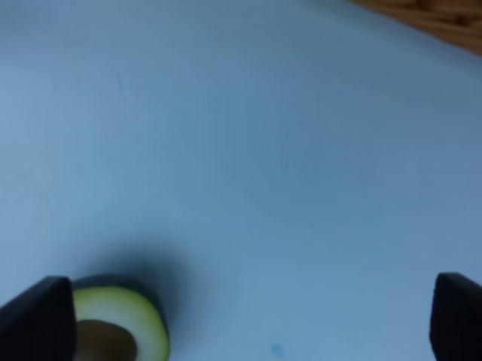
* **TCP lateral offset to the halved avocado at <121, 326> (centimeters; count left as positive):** 5.5
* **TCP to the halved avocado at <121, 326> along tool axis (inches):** 2.8
